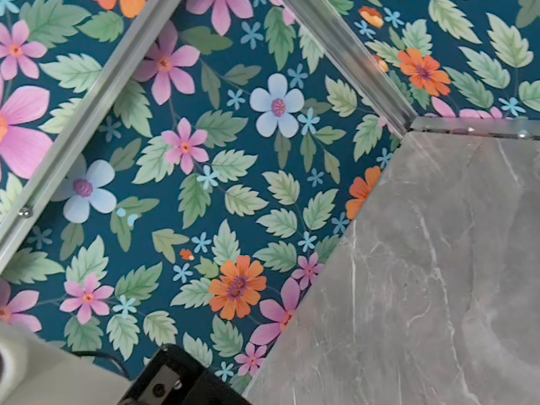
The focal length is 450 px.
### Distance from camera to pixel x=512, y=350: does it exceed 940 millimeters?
No

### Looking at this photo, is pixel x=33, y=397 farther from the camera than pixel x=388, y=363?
No

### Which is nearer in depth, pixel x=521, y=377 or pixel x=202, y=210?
Depth-wise, of pixel x=521, y=377 and pixel x=202, y=210, the nearer is pixel x=521, y=377.

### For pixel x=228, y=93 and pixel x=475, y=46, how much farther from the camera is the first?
Measured from the camera, pixel x=228, y=93 sits behind pixel x=475, y=46 by 155 millimeters.

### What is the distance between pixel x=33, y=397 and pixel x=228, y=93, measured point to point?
The distance of pixel x=33, y=397 from pixel x=228, y=93 is about 564 millimeters.

